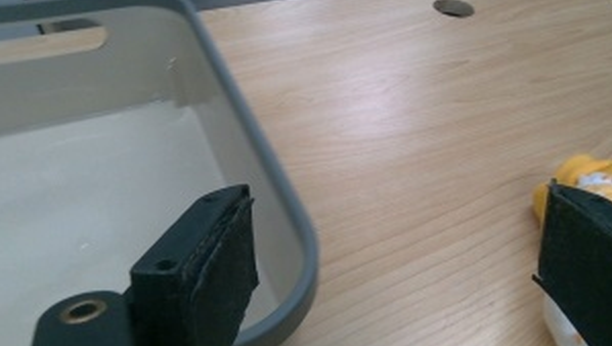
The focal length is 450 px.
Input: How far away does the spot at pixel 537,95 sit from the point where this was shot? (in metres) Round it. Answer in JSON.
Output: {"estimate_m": 0.39}
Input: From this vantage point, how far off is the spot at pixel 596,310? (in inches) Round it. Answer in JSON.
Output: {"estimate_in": 3}
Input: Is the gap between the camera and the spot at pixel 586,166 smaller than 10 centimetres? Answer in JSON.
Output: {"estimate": false}
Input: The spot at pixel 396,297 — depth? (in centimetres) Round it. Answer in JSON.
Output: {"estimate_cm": 24}
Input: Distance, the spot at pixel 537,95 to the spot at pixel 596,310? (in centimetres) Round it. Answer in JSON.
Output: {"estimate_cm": 37}
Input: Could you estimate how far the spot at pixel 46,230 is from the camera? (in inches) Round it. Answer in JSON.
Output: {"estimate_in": 11}
